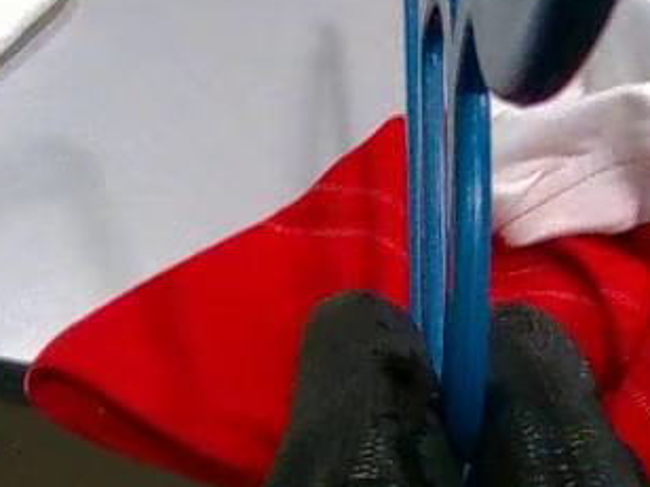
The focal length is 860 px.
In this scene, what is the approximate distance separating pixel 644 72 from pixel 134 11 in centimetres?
20.3

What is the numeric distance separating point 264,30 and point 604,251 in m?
0.183

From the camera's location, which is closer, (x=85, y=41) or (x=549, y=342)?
(x=549, y=342)

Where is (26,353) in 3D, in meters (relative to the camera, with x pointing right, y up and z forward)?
(-0.070, -0.026, 0.200)

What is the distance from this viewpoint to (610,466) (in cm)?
6.3

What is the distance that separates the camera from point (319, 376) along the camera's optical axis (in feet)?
0.240

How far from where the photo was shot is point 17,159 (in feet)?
0.844

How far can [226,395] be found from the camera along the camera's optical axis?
18.6cm

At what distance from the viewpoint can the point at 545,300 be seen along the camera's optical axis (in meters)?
0.190

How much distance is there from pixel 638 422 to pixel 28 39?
247 mm

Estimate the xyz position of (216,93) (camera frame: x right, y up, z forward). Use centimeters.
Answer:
(-3.7, 5.1, 29.4)

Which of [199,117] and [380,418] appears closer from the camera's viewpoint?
[380,418]

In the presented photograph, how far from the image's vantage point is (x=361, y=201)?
0.223 meters

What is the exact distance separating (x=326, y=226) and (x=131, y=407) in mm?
68

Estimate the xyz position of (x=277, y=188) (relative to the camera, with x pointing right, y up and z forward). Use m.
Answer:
(-0.015, 0.016, 0.256)

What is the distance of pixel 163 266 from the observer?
8.91 inches

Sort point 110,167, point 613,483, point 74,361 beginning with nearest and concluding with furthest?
point 613,483
point 74,361
point 110,167

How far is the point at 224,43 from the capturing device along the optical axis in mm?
321

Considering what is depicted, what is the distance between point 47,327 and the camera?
0.207 m

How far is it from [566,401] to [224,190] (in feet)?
0.637

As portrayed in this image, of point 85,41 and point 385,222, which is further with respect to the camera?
point 85,41

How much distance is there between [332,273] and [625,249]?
0.232 feet

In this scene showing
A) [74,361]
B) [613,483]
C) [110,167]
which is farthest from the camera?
[110,167]
